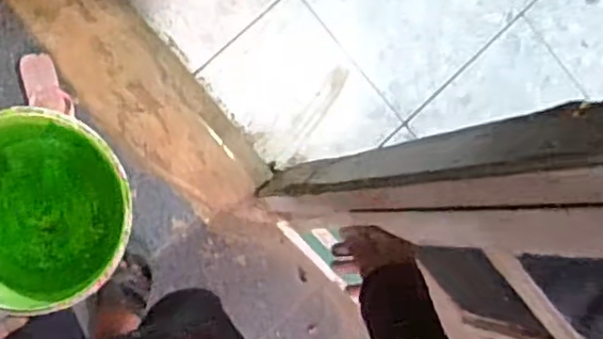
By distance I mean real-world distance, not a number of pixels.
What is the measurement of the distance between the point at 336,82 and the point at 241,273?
18.72 inches

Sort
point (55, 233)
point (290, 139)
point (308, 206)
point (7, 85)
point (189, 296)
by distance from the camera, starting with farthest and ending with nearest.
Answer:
1. point (290, 139)
2. point (7, 85)
3. point (308, 206)
4. point (189, 296)
5. point (55, 233)

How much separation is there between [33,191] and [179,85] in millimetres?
770

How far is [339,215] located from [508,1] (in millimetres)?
940

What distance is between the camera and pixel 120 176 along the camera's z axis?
23.22 inches

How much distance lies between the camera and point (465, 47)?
174.6cm

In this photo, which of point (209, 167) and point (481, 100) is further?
point (481, 100)

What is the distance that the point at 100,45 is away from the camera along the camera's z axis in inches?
56.00

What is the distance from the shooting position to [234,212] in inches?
58.20

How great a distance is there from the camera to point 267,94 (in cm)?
156.0

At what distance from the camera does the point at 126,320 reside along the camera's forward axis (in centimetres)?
136.9

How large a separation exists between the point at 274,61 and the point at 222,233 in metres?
0.408

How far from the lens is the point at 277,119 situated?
5.116 feet

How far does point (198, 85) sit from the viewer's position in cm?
148.3

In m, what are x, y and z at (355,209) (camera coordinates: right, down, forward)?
(0.078, 0.063, 1.074)

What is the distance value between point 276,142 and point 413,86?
360 millimetres

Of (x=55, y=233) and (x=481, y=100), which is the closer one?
(x=55, y=233)

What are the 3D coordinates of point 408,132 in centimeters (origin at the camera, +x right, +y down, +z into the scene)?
(23.6, -8.0, 165.1)

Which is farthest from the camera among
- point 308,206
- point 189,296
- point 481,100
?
point 481,100

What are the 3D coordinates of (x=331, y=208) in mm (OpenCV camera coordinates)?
(45, 65, 1125)

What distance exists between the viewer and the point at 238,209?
58.16 inches

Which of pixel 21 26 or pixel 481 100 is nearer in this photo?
pixel 21 26

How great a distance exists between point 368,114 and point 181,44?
0.464 meters
